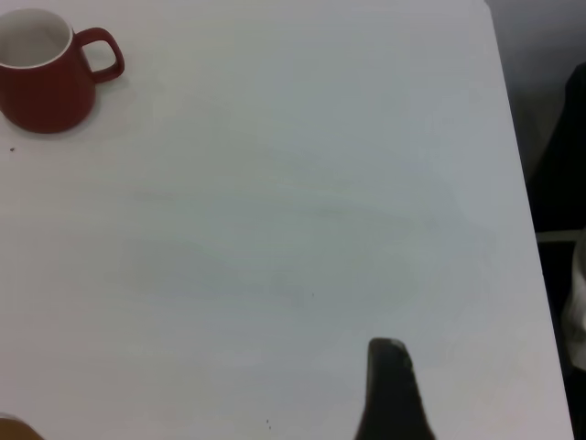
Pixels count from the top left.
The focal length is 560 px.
> Find the depth of pixel (107,329). Answer in centimetres.
Roughly 46.5cm.
> the depth at pixel (17,233)? Answer in centimetres.
Around 50.1cm.
> How far back from the lens is pixel (558,81)? Answer in centimetres.
That's 87.6cm.
> I'd like the distance from the camera to pixel (85,203). Answer in centimetres.
It's about 52.0cm away.
